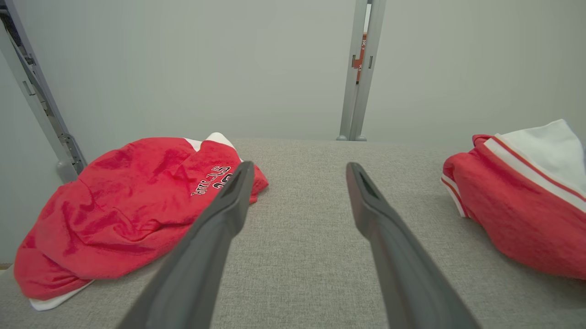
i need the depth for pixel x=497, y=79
26.2 inches
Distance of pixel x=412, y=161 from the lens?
14.6 inches
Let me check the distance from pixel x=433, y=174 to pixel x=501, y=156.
4.9 inches
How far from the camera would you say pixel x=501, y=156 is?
8.5 inches
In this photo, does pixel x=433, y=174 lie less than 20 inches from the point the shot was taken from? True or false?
true
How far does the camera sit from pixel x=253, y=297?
7.3 inches
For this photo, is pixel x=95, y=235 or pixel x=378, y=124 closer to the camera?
pixel x=95, y=235
